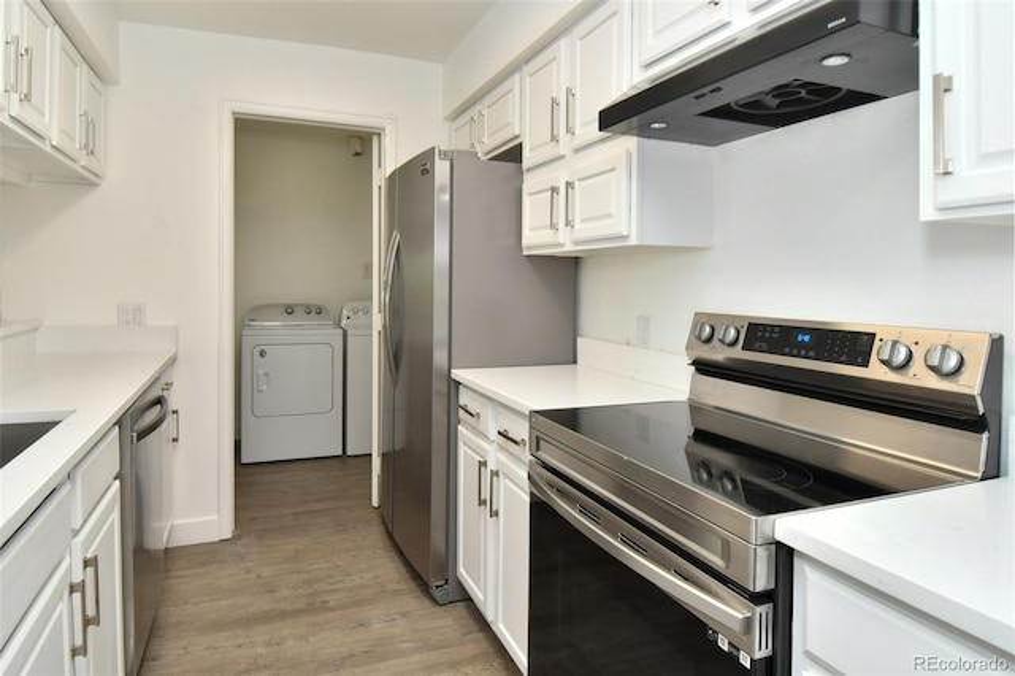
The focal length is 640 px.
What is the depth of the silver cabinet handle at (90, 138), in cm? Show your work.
Opposite edges: (91, 116), (89, 155)
True size ≈ 16.0 cm
Apparent size = √((91 - 89)² + (155 - 116)²) = 39 px
Distance = focal length · true size / apparent size = 640 · 16.0 / 39 = 262.6 cm
